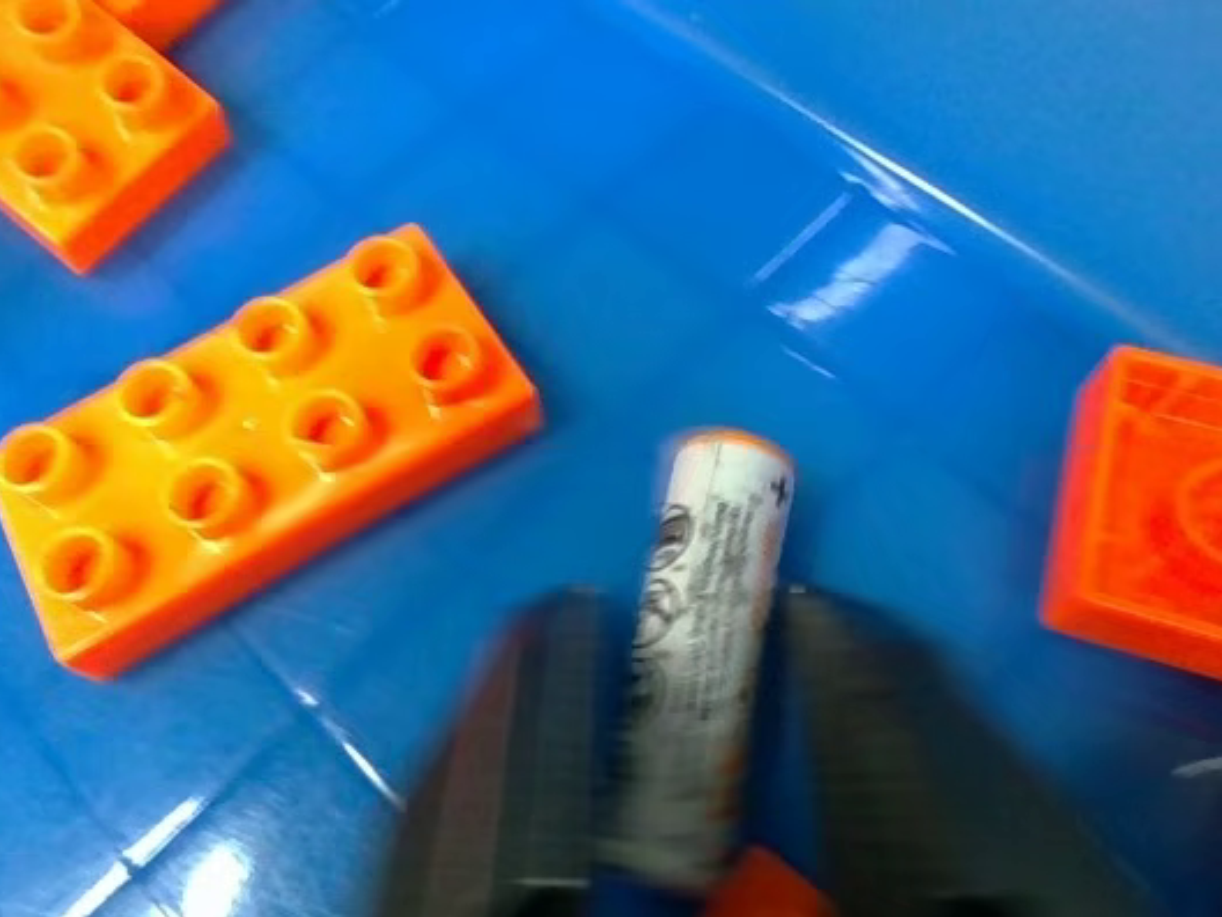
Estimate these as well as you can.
The object referred to as the battery at (704, 626) is roughly 4.9 centimeters long.
The battery at (704, 626) measures 1.3 centimeters across.
